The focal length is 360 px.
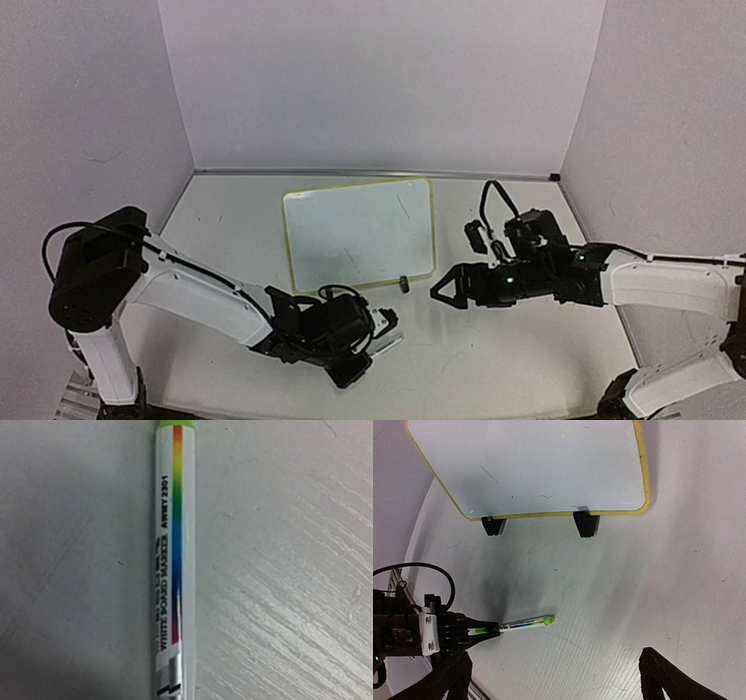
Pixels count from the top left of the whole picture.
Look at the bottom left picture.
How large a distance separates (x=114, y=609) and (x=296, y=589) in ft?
0.169

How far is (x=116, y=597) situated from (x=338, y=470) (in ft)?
0.251

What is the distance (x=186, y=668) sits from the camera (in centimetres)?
9.5

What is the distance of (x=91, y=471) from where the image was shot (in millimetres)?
102

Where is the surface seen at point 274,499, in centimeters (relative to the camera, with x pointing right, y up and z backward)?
(2.6, 1.7, -10.2)

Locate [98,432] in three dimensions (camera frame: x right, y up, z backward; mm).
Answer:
(-26, 39, -103)

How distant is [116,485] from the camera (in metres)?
0.102

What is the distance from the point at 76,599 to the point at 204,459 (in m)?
0.054

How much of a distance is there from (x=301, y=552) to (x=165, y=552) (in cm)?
3.9

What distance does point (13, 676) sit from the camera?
3.83 inches

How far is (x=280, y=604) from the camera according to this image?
0.328 ft

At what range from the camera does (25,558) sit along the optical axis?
100 mm

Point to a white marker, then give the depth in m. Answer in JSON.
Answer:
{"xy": [172, 576], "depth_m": 0.096}

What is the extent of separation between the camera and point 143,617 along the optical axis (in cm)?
9.9

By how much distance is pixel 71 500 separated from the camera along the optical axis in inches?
4.00
